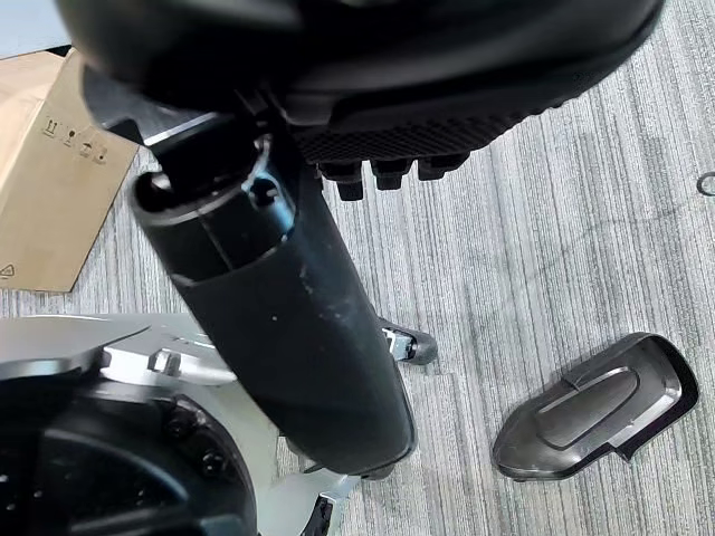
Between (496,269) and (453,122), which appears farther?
(496,269)

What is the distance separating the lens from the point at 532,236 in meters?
0.572

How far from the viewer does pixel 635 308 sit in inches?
21.26

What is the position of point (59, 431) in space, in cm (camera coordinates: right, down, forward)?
(-6.8, 3.5, 7.7)

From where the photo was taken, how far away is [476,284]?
1.880 feet

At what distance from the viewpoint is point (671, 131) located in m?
0.563

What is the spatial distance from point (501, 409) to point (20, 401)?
0.593 m

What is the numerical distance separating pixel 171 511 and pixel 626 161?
0.736 m

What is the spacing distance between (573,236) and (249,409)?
61.3cm

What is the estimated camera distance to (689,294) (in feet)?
1.751

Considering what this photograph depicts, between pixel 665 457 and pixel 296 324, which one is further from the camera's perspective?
pixel 665 457

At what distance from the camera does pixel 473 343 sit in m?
0.563

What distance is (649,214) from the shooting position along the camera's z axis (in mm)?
554

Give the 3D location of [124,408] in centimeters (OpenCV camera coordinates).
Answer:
(-4.3, 2.4, 6.2)

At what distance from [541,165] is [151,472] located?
2.194ft

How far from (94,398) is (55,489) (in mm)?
33

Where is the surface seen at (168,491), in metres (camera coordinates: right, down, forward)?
(-0.041, 0.047, 0.074)

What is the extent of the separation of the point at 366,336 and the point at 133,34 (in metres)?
0.058

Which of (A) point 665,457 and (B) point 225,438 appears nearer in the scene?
(B) point 225,438

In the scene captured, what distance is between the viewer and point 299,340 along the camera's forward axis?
0.202 feet

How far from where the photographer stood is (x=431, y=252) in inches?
23.08
